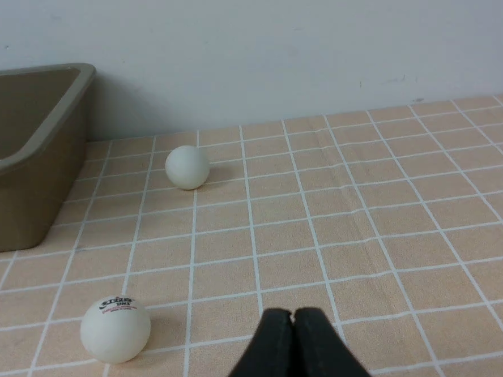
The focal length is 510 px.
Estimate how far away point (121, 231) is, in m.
0.428
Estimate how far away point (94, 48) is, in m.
0.529
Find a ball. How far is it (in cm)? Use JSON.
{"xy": [115, 323], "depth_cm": 29.1}
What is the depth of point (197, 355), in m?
0.312
